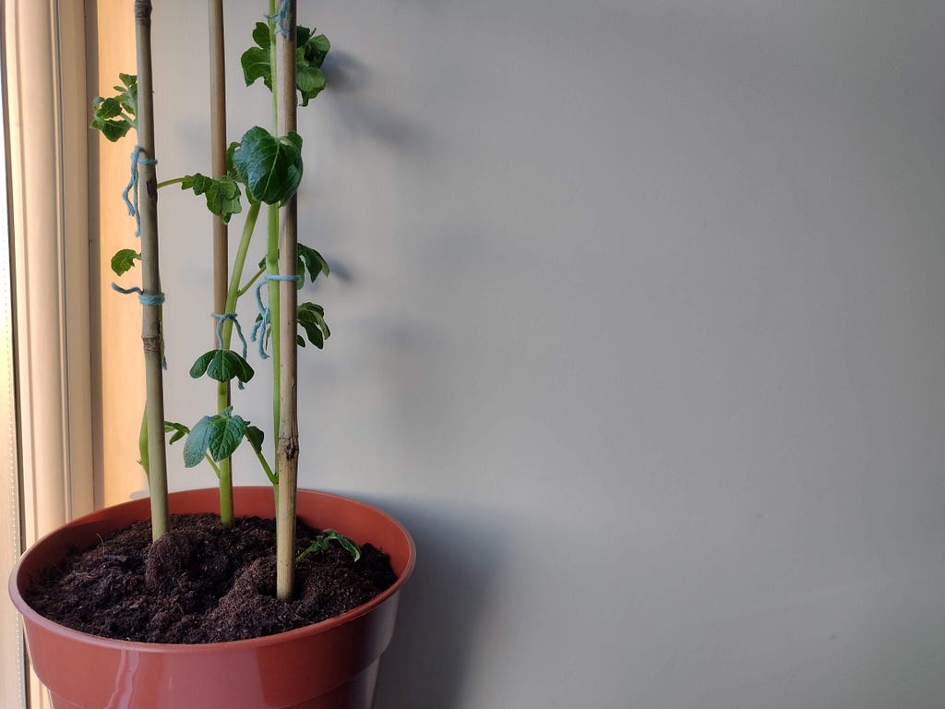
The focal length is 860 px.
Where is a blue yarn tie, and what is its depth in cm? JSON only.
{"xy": [134, 187], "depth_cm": 62.0}
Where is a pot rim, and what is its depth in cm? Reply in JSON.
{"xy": [227, 643], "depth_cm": 50.4}
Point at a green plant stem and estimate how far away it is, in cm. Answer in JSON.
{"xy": [273, 310], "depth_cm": 58.8}
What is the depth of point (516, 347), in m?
0.740
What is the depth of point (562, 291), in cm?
74.2
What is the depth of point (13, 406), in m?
0.711
